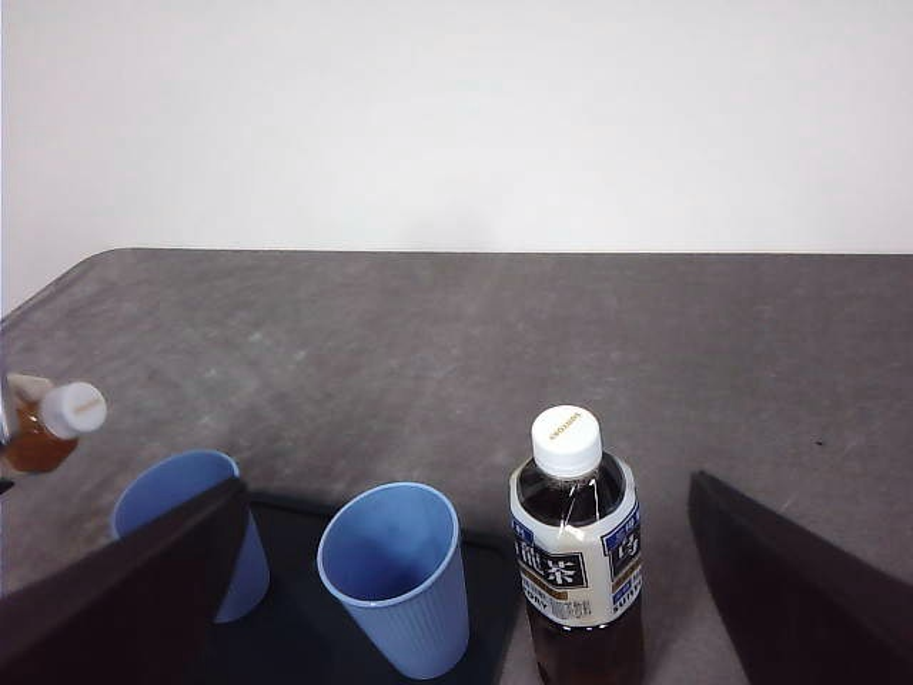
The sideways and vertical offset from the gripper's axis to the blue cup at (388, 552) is 0.05 m left and 0.21 m down.
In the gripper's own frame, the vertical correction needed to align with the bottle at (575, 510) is 0.10 m down.
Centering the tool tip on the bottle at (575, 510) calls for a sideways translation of 0.05 m right.
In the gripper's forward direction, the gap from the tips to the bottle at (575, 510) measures 0.14 m.
